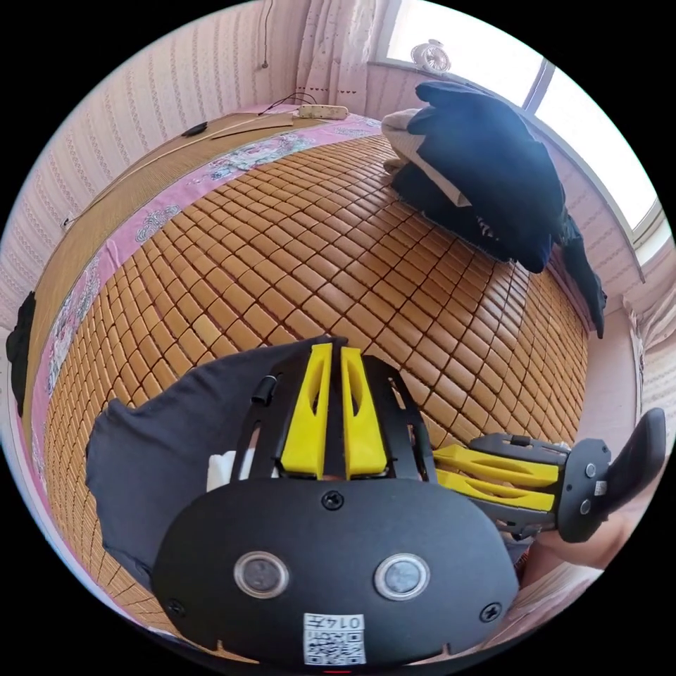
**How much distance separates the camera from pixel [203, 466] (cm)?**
The camera is 14.9 cm from pixel [203, 466].

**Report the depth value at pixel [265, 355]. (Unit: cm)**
Roughly 19.2 cm from the viewpoint.

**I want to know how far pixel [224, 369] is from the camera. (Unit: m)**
Roughly 0.183 m from the viewpoint.

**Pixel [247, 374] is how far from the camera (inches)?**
It's about 7.3 in away.

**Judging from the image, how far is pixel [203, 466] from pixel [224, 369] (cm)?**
It comes to 10.6 cm.

